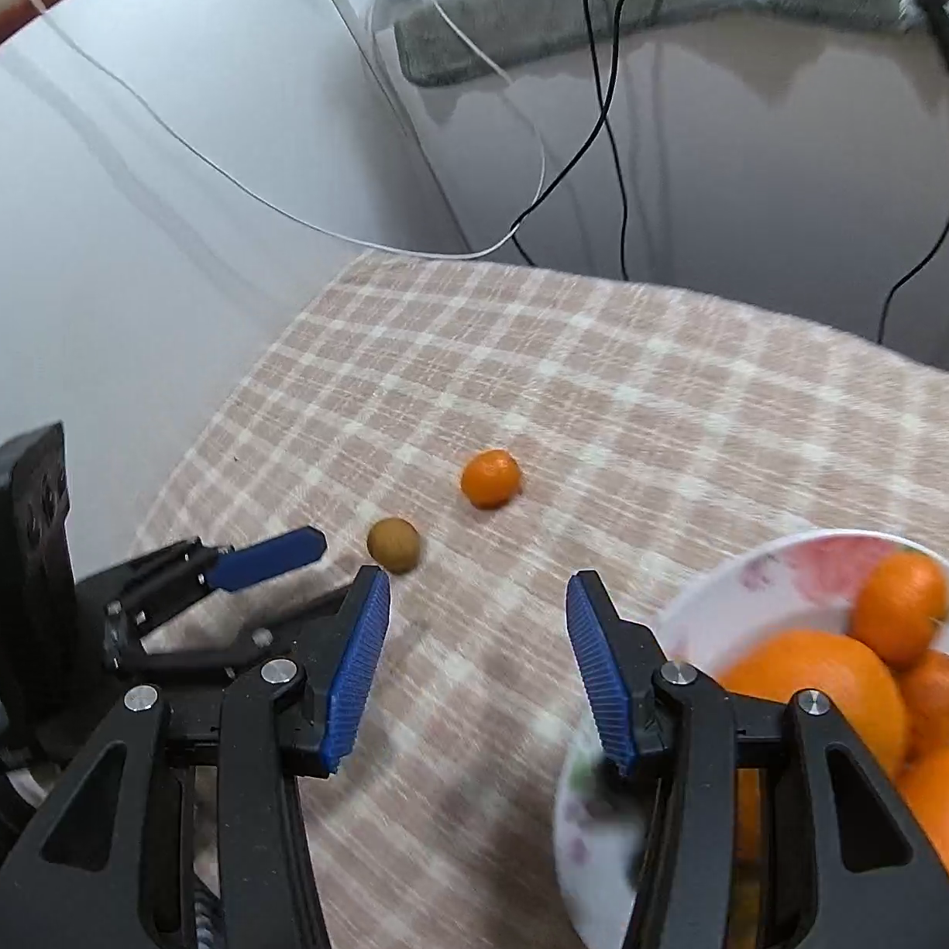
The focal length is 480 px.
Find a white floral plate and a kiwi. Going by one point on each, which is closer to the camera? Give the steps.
White floral plate: at (765, 583), depth ≈ 13.2 cm
Kiwi: at (393, 544), depth ≈ 21.3 cm
Comparison: 13.2 < 21.3
Closer: white floral plate
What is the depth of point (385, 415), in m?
0.284
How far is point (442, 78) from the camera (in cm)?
33.1
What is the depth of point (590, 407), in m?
0.231
